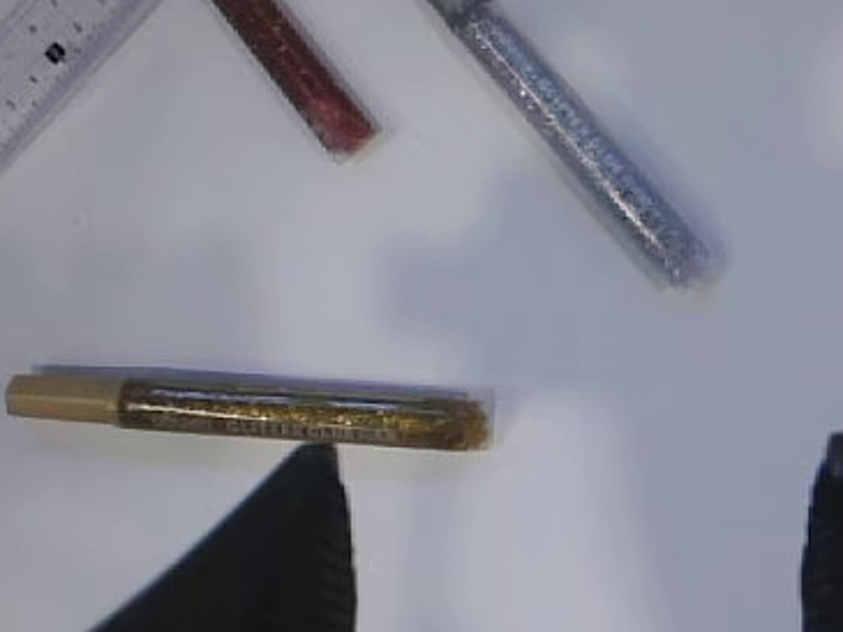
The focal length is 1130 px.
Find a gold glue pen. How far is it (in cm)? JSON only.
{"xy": [257, 407], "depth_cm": 30.0}
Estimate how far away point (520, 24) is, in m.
0.322
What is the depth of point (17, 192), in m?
0.328
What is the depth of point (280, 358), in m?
0.312
